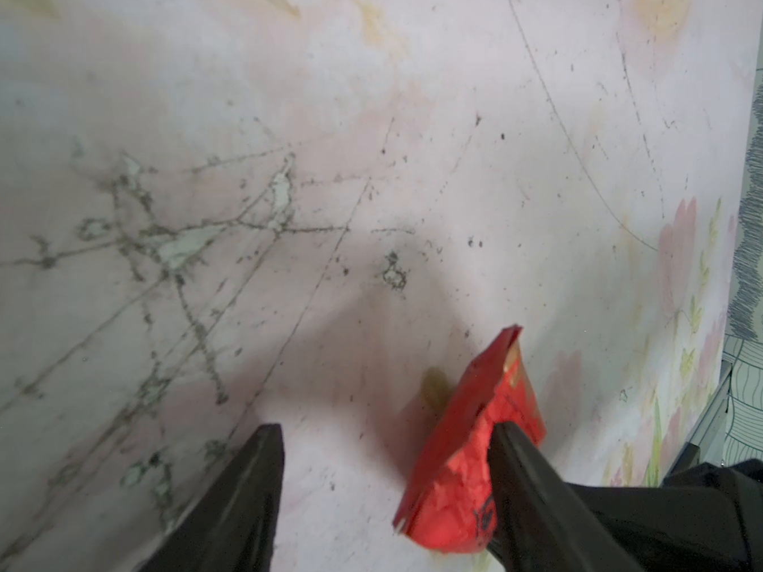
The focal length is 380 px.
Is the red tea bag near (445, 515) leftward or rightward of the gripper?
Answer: It's right for the red tea bag near (445, 515).
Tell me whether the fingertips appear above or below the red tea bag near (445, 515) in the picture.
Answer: In the picture, the fingertips are above the red tea bag near (445, 515).
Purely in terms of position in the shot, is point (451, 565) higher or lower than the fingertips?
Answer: Point (451, 565) is lower in the shot.
